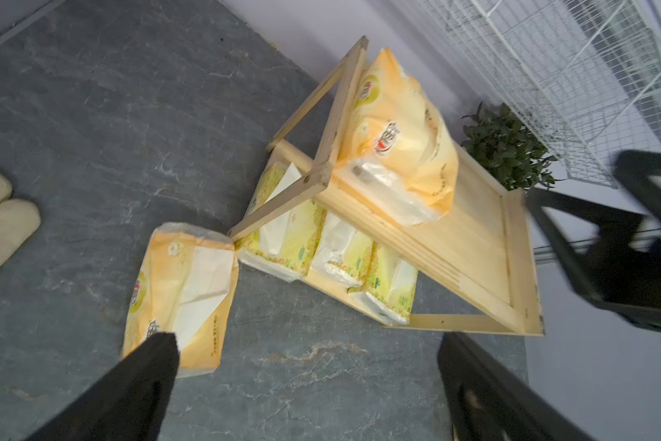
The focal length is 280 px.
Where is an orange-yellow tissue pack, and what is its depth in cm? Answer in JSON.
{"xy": [397, 156], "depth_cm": 21.6}
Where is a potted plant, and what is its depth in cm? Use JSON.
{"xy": [503, 145], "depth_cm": 49.2}
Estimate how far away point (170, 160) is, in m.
0.378
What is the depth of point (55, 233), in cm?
29.2
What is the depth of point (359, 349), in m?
0.441
